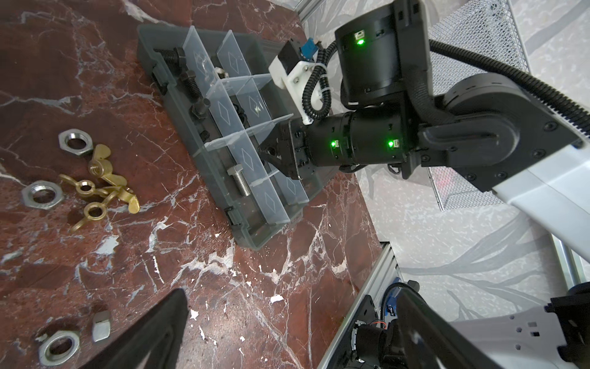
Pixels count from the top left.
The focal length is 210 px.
Which of these two is further from the camera: the point at <498, 353>, the point at <462, 129>?
[A] the point at <462, 129>
[B] the point at <498, 353>
B

Let me know whether the silver screw located at <238, 182> is farther from the camera than 70 cm.
[A] No
[B] Yes
A

Which is the more distant of the point at <526, 19> and the point at <376, 251>?
[A] the point at <526, 19>
[B] the point at <376, 251>
B

Say how far the point at <300, 37> is from the silver screw located at <238, 182>.
[A] 80.7 cm
[B] 46.8 cm
B

What's the z-distance of the point at <300, 37> from the camera?
[A] 21.3 cm
[B] 57.9 cm
[C] 35.1 cm
[D] 13.0 cm
B

Which has the larger distance to the camera, the point at <427, 252> or the point at <308, 318>?
[A] the point at <427, 252>
[B] the point at <308, 318>
A

